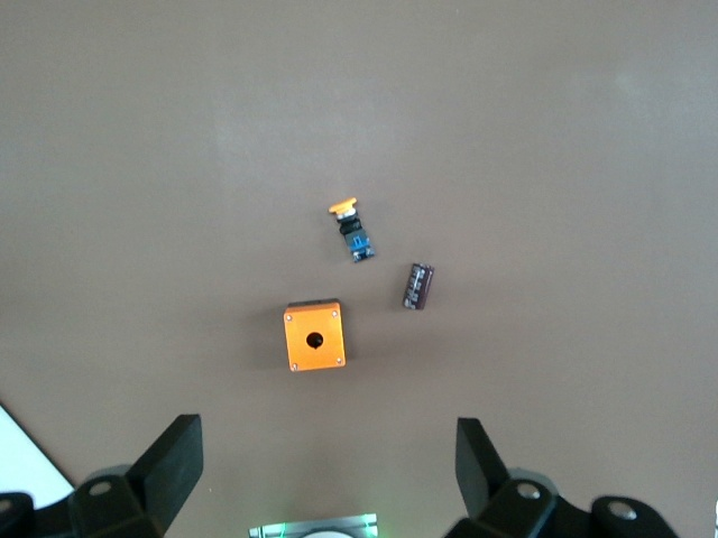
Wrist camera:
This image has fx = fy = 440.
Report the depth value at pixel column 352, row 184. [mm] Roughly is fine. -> 591 millimeters
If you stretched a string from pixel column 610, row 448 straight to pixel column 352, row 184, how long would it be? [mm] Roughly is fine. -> 581 millimeters
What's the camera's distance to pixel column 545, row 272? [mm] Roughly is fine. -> 630 millimeters
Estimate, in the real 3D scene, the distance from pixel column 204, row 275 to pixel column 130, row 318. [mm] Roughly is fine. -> 121 millimeters
